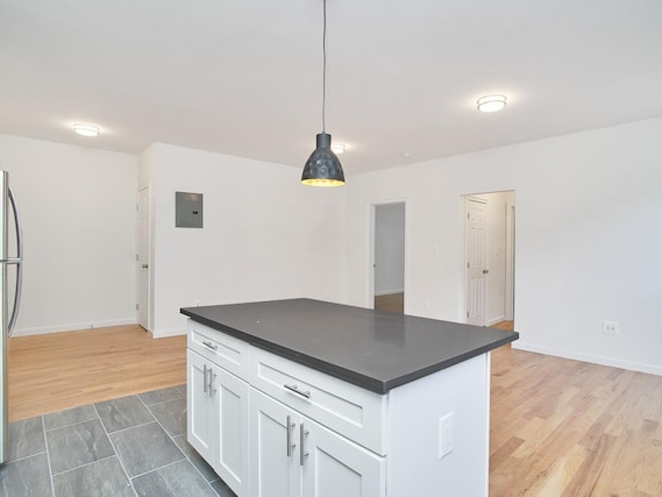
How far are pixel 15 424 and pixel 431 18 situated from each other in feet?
12.0

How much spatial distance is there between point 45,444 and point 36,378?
1373 mm

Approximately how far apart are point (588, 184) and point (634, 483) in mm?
2941

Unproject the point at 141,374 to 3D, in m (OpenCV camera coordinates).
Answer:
(-1.75, 1.16, 3.45)

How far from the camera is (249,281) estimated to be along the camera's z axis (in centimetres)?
549

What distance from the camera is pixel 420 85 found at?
2.84 m

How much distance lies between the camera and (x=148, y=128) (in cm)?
409

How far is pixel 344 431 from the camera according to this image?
3.79 ft

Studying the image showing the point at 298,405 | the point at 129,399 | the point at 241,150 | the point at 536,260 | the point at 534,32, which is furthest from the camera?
the point at 241,150

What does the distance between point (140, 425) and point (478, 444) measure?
85.6 inches

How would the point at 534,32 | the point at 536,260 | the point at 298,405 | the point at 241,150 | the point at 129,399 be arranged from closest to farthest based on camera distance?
1. the point at 298,405
2. the point at 534,32
3. the point at 129,399
4. the point at 536,260
5. the point at 241,150

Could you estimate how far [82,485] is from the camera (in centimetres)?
189

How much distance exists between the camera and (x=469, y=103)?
316 centimetres

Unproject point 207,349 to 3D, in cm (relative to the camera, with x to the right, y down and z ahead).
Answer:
(-64, 53, 194)

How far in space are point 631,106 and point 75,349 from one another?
607 cm

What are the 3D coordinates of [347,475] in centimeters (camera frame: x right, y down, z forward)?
(5, 71, 116)

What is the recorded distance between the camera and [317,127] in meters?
3.89

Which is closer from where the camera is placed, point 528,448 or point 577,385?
point 528,448

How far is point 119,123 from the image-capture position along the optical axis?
3.97m

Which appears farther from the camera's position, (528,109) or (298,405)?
(528,109)

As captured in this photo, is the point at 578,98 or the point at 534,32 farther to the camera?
the point at 578,98

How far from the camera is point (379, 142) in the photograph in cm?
442

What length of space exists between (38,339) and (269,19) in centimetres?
473
